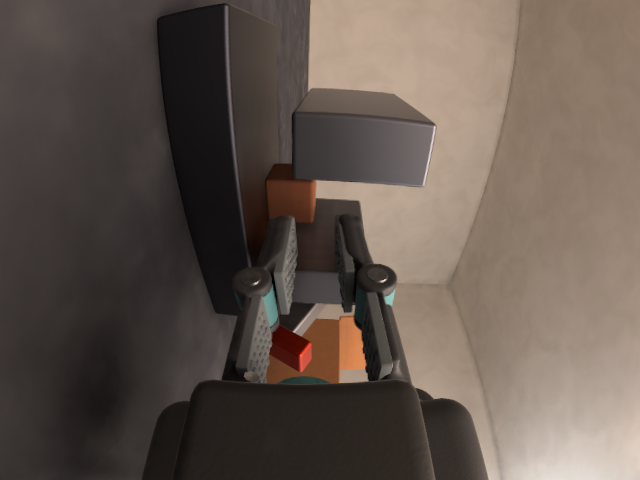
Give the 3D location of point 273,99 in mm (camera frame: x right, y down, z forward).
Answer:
(-28, -86, 159)

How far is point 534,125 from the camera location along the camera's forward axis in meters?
2.24

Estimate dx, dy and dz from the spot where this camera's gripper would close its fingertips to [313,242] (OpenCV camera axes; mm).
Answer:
(-2, -4, 29)

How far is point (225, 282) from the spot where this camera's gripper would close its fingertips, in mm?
53

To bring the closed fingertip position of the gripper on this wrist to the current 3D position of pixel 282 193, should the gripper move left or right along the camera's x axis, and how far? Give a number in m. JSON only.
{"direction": "left", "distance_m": 0.019}

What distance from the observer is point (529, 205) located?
2.44 meters

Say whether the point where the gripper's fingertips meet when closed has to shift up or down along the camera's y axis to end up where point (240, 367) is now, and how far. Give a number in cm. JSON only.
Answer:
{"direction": "down", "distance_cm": 3.0}

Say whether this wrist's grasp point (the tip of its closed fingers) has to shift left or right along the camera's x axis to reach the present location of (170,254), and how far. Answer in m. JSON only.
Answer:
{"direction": "left", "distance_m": 0.062}

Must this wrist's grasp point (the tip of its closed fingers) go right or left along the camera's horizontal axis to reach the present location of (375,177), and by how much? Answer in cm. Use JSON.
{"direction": "right", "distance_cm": 2.4}

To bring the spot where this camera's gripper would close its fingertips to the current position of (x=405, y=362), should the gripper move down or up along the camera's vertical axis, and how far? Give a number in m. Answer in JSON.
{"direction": "down", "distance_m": 0.032}

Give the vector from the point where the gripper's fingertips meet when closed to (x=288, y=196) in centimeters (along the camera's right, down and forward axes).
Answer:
(-1.6, -3.0, 2.4)

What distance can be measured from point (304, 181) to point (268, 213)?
0.100 ft

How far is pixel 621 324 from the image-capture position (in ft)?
3.74

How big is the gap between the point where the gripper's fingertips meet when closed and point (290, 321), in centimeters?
6.0

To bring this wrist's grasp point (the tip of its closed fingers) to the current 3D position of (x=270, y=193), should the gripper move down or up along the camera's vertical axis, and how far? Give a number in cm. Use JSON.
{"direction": "up", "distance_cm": 3.2}

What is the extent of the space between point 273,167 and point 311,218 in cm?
4.0

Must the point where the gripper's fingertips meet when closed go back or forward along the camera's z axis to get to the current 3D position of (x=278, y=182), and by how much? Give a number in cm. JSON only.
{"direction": "forward", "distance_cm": 1.9}

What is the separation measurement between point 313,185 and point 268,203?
1.13 inches

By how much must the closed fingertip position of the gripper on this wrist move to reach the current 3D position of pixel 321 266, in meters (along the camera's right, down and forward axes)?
(0.003, 0.008, 0.012)

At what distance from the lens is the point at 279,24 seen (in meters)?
0.27
